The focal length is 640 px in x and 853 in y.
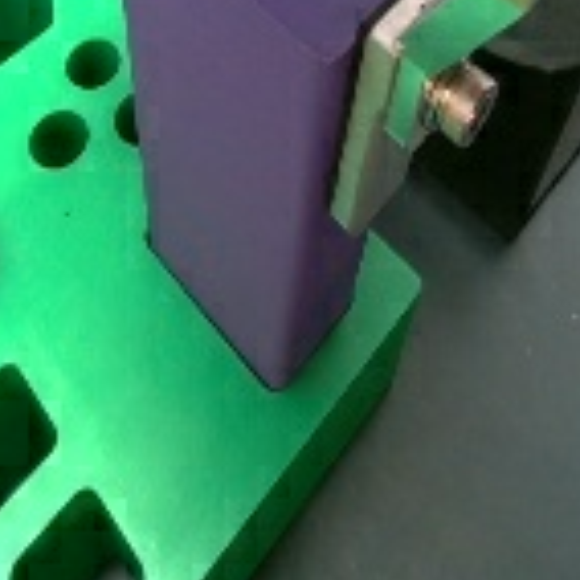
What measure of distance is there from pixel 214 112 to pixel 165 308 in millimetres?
76

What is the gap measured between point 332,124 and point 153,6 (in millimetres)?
46

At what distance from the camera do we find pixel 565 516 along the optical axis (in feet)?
0.773

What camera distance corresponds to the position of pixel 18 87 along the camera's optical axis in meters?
0.232

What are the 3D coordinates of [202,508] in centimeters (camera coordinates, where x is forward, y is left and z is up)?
(17.5, 2.4, -4.4)

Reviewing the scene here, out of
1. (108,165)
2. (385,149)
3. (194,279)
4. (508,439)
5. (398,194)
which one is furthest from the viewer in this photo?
(398,194)

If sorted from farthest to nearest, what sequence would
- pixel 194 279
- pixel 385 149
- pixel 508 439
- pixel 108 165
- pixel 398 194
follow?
pixel 398 194 → pixel 508 439 → pixel 108 165 → pixel 194 279 → pixel 385 149

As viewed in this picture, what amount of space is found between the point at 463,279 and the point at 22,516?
0.599 feet

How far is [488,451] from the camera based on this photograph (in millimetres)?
243

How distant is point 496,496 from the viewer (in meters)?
0.237

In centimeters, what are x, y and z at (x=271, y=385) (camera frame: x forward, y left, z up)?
(19.0, 0.6, -2.1)

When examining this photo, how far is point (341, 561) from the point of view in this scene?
0.729 feet

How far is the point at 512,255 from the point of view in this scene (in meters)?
0.279

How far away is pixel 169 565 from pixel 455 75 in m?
0.118

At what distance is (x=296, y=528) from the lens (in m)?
0.225

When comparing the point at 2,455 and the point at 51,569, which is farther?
the point at 2,455

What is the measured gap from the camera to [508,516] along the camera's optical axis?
234 millimetres

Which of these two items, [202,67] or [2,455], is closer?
[202,67]

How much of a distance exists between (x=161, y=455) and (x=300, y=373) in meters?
0.044

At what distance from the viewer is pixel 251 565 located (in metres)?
0.208

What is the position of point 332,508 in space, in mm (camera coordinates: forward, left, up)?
(229, -14, -56)

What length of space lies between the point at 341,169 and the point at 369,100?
17mm
